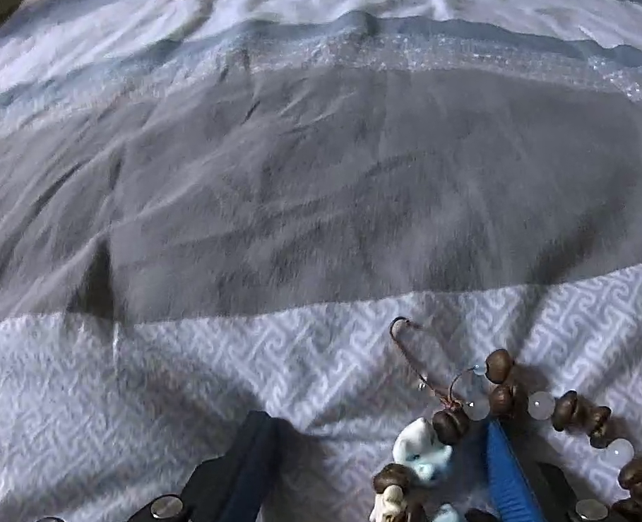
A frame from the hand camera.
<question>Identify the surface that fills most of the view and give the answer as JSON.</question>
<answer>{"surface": "wrinkled fabric, likely a bedspread"}</answer>
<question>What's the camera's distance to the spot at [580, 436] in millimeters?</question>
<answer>81 millimetres, roughly.</answer>
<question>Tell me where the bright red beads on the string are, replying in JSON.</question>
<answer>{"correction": "The beads are not bright red; they are mostly brown and translucent white", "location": "lower right of the photo"}</answer>
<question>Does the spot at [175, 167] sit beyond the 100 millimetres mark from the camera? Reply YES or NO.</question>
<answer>YES</answer>
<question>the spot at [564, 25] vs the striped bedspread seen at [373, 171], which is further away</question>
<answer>The spot at [564, 25] sits farther back.</answer>
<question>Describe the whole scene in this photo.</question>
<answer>A beaded piece of jewellery with brown and translucent white beads lies at the lower right on a patterned fabric that looks like bedding. The fabric has a wide plain grey band across it, with paler patterned areas on either side. Dark gripper fingers, one showing a blue inner face, reach in from the bottom edge.</answer>
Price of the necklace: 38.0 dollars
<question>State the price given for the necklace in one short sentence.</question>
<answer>The necklace is priced at 38.0 dollars.</answer>
